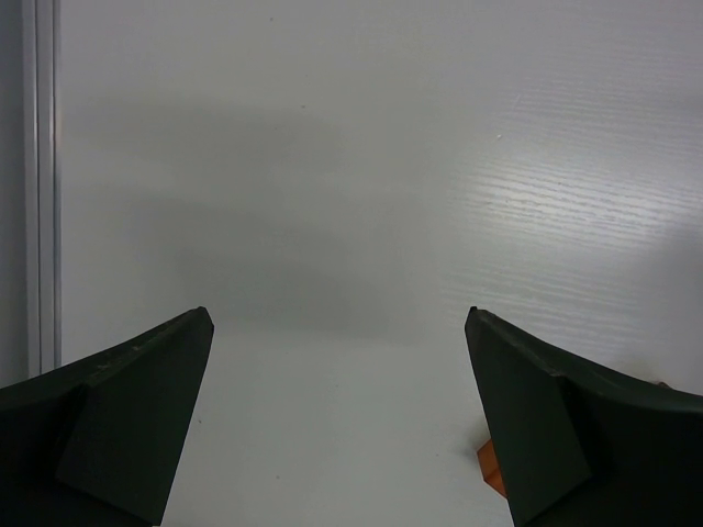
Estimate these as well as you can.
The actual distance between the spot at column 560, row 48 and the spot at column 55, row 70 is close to 30.7 cm.
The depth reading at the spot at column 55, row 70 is 27.1 cm.
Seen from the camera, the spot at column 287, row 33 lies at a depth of 25.1 cm.
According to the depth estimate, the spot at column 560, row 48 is 23.6 cm from the camera.
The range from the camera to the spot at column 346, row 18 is 24.6 cm.
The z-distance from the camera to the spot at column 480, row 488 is 29.3 cm.
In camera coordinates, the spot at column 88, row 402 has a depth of 8.1 cm.
